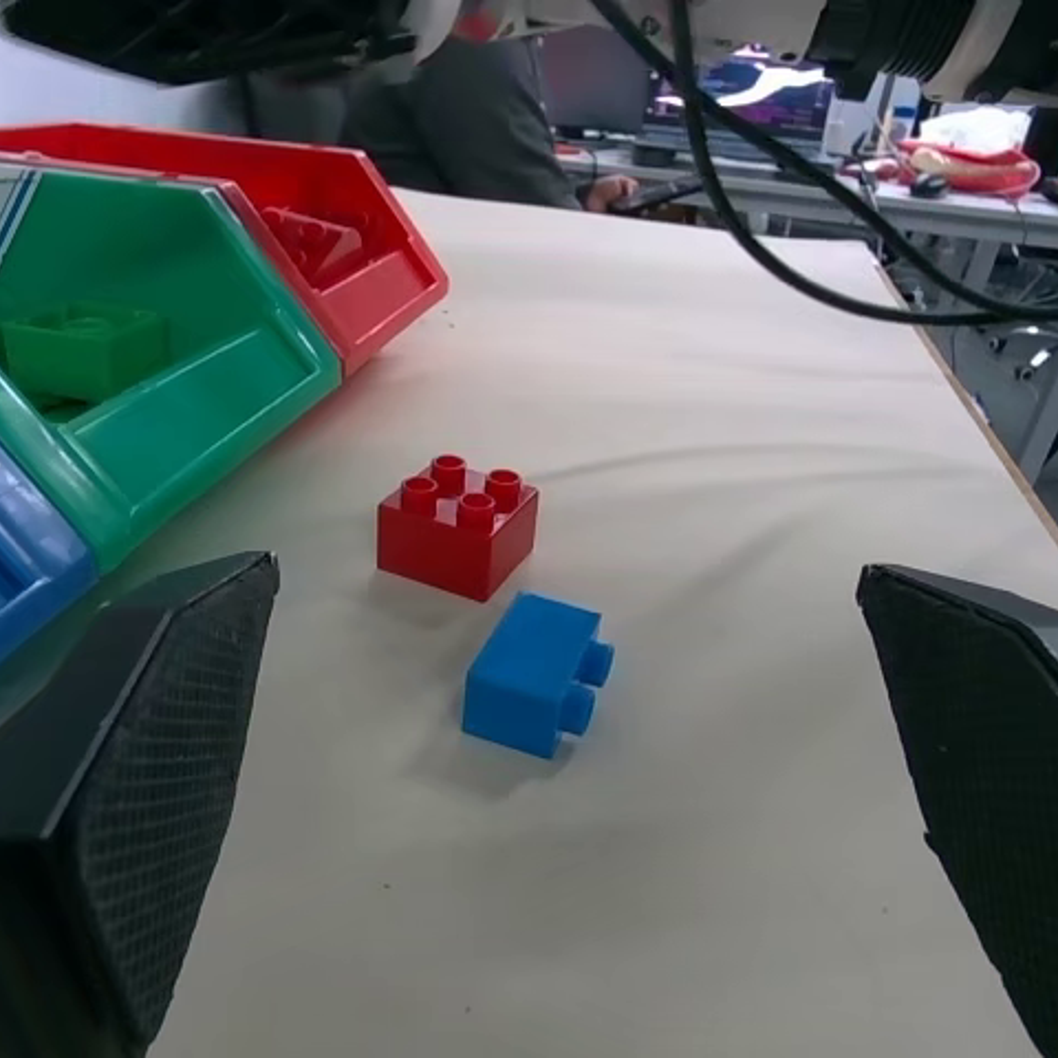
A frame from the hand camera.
From the camera's view, to catch the red block near (457, 527) before it topples sideways into the small green block near (84, 351), put the support on its right or left side? Answer: left
A bar sliding in from the left side of the image would reach which one last, the small green block near (84, 351) or the red block near (457, 527)? Answer: the red block
If the gripper ignored the item closer to the image's bottom edge, which of the blue block near (532, 682) or the small green block near (84, 351) would it pick? Answer: the small green block
